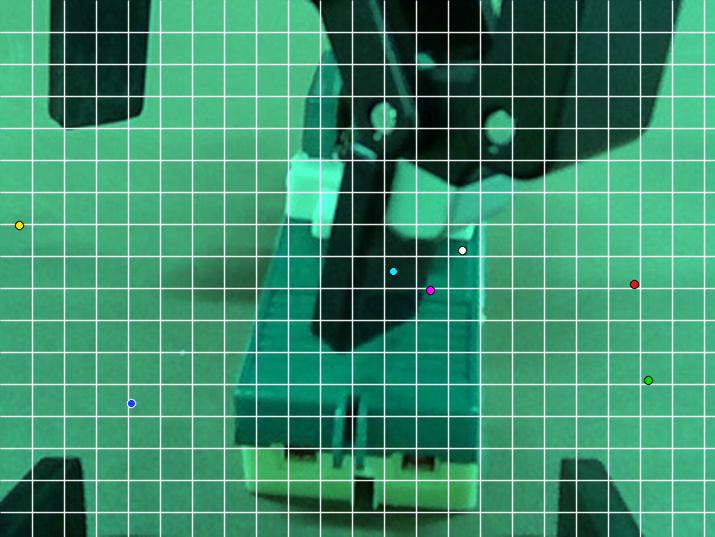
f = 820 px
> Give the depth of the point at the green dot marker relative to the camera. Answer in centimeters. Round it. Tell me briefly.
Somewhere near 18 centimetres.
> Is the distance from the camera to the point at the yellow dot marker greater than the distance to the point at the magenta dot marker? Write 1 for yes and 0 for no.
1
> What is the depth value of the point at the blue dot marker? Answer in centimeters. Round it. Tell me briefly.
Close to 18 centimetres.
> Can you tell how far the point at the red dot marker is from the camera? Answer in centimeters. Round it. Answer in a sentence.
That's 21 centimetres.
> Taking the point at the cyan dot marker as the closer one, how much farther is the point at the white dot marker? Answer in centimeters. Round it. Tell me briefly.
Looks like 4 centimetres.
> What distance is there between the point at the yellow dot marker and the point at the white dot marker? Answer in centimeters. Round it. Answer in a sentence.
That's roughly 14 centimetres.
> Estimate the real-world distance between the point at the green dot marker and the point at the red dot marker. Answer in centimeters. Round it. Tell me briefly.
Approximately 3 centimetres.
